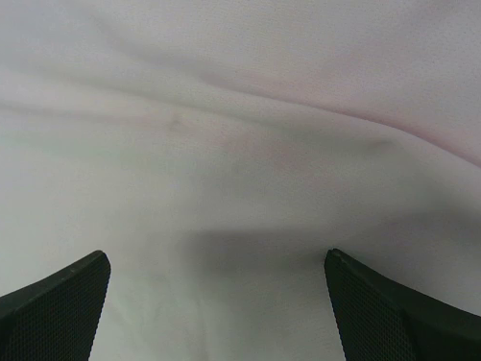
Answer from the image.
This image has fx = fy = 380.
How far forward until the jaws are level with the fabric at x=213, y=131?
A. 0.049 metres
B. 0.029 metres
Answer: A. 0.049 metres
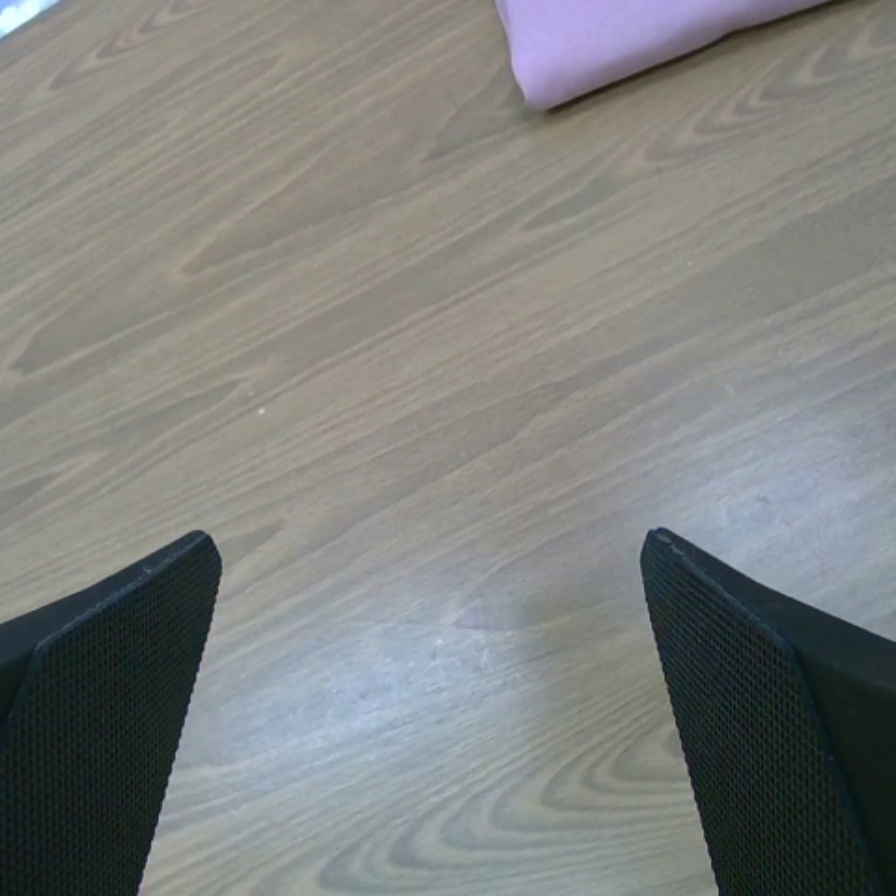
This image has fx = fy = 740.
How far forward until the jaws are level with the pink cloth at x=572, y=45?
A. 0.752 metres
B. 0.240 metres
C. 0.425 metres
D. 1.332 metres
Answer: B. 0.240 metres
